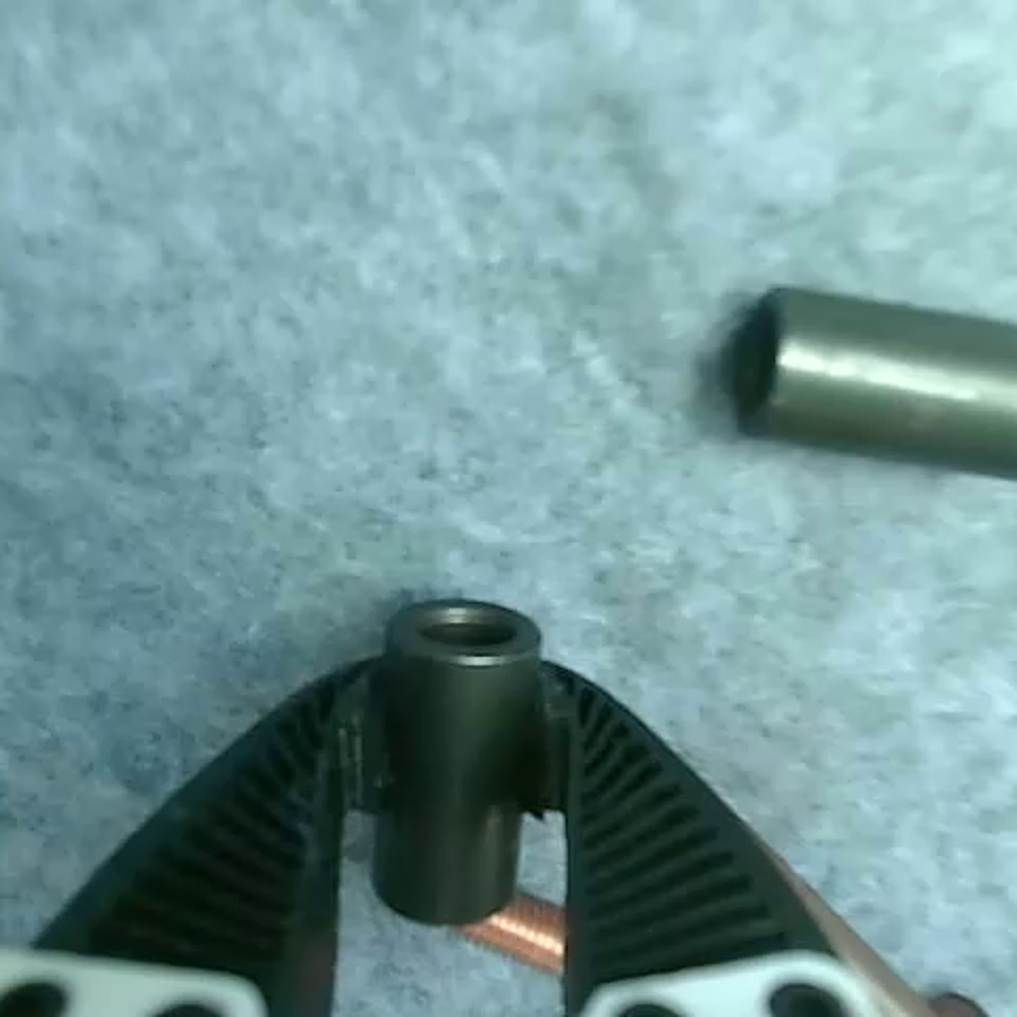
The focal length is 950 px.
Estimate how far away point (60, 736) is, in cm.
13.7
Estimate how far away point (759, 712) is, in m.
0.133
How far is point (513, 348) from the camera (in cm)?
11.6
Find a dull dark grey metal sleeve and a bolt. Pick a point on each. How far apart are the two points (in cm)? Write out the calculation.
Dull dark grey metal sleeve: at (452, 763), depth ≈ 10.7 cm
Bolt: at (518, 929), depth ≈ 14.0 cm
Gap across the image ≈ 3.4 cm
Depth gap = 14.0 − 10.7 = 3.3 cm
Distance = √(gap across the image² + depth gap²) = √(3.4² + 3.3²) = 4.7 cm
